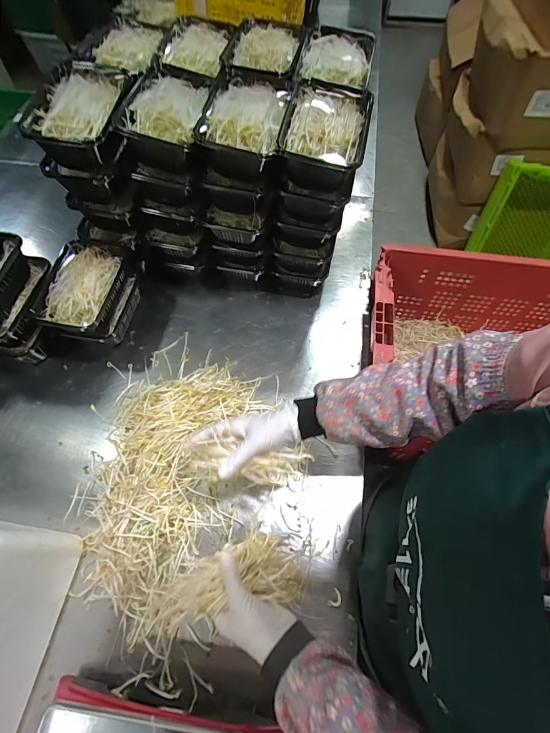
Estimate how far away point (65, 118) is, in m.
0.504
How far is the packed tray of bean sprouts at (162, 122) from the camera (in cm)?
53.8
